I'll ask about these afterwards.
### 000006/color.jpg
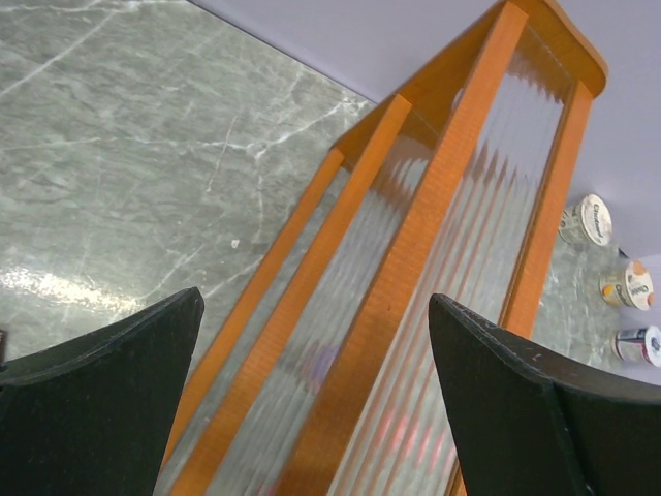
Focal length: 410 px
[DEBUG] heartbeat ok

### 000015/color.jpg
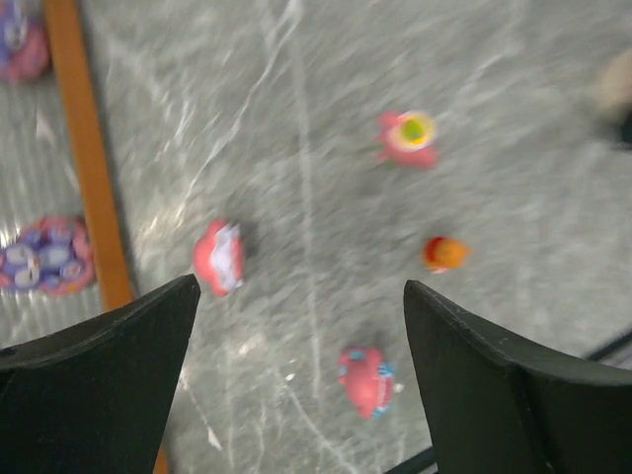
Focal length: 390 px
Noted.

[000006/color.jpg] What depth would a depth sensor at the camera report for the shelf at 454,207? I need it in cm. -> 23.5
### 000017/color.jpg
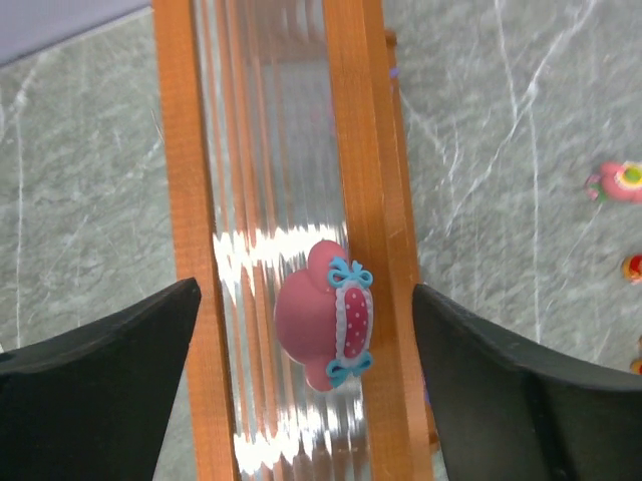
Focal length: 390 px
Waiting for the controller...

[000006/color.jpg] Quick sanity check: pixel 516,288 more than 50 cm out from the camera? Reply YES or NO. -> NO
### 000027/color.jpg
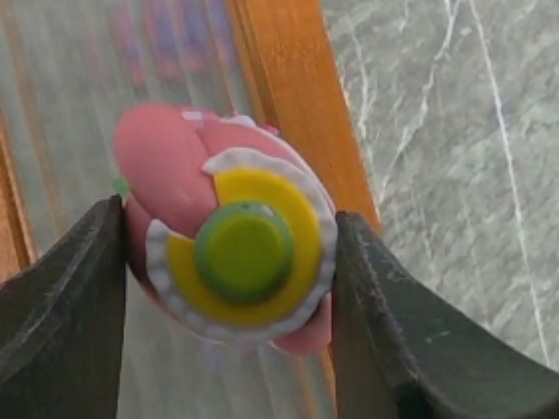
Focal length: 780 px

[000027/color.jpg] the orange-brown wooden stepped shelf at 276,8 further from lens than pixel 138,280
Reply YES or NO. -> YES
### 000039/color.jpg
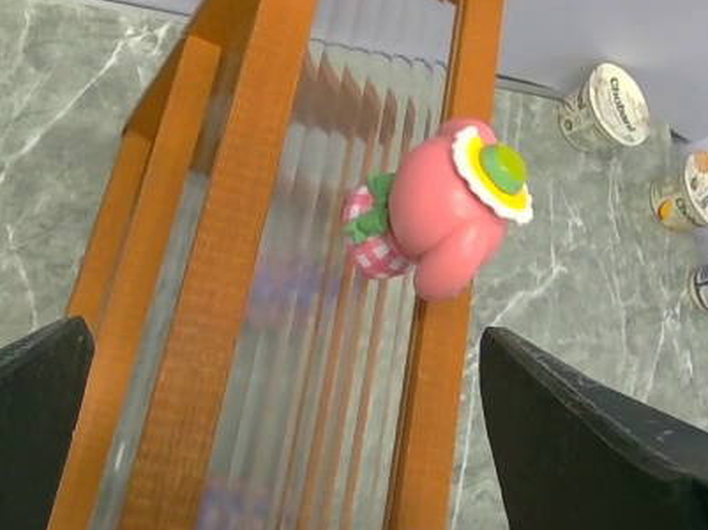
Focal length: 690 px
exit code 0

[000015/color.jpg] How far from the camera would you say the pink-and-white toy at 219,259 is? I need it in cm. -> 28.0
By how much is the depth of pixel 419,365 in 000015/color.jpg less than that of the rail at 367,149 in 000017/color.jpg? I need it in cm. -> 6.4
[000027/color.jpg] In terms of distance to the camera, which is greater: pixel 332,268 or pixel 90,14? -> pixel 90,14
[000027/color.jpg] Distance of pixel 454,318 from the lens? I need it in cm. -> 9.5
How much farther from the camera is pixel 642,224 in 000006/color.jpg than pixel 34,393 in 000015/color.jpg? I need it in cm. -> 70.3
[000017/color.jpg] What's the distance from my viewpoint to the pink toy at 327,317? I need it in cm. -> 15.5
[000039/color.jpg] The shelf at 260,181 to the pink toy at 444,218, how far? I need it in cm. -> 6.1
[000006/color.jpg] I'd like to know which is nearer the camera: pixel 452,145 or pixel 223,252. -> pixel 452,145
